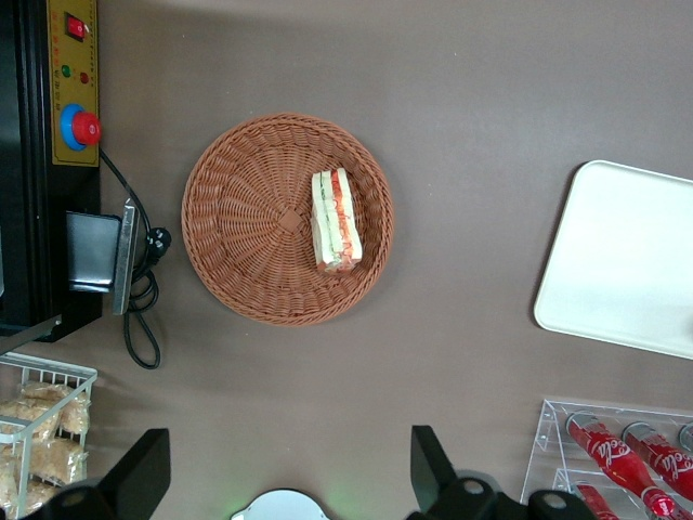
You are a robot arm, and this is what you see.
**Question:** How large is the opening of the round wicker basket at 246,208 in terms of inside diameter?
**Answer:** 0.273 meters

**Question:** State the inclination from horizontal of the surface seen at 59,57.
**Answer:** 87°

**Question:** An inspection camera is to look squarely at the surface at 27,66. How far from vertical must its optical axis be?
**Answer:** 61°

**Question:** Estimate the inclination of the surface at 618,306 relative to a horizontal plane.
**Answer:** 0°

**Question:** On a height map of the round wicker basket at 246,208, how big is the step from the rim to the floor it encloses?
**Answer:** 0.043 meters

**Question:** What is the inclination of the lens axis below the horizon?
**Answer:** 80°

